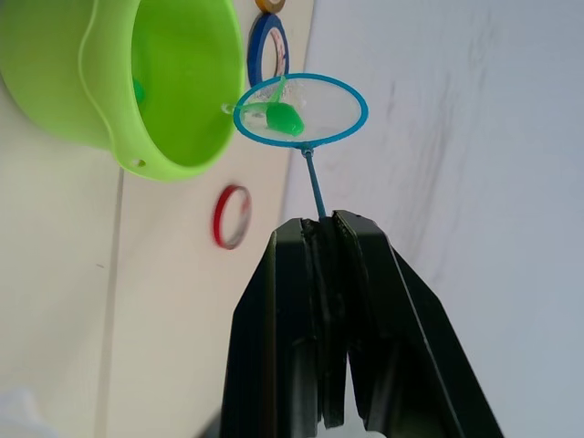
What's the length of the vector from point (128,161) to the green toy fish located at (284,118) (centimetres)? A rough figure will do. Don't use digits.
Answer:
eight centimetres
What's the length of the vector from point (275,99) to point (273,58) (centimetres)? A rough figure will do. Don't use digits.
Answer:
thirty-one centimetres
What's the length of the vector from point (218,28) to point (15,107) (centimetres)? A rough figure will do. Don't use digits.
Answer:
eleven centimetres
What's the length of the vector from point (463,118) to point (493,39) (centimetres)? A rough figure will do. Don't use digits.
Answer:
twelve centimetres
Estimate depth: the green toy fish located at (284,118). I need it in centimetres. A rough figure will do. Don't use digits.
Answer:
twenty centimetres
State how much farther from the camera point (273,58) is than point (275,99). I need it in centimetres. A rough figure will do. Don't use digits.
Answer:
twenty-seven centimetres
